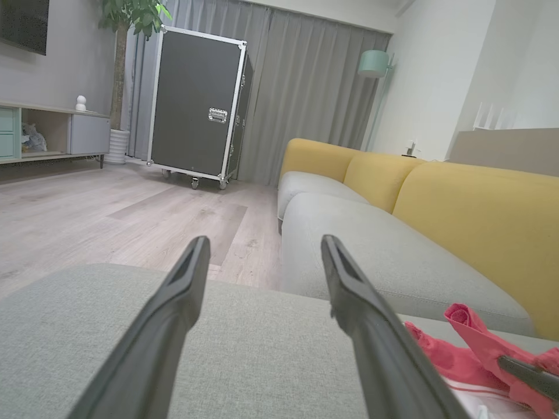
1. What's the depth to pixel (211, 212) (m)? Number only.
2.06
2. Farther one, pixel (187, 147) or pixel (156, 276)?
pixel (187, 147)
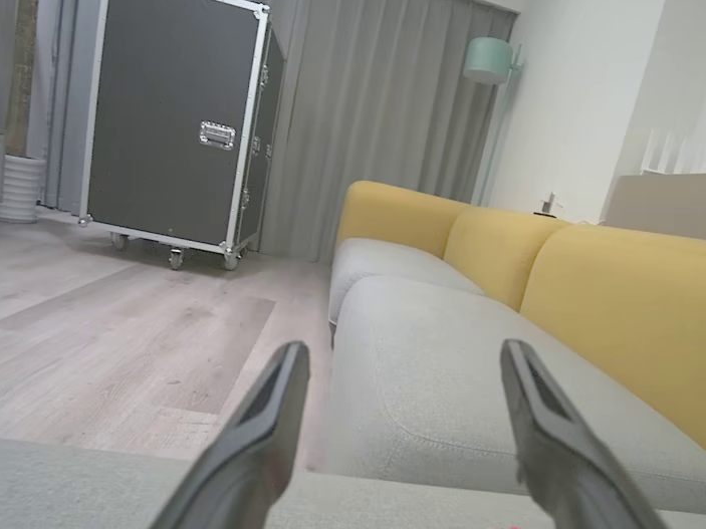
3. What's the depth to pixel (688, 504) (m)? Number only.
0.59
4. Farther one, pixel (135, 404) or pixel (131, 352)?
pixel (131, 352)
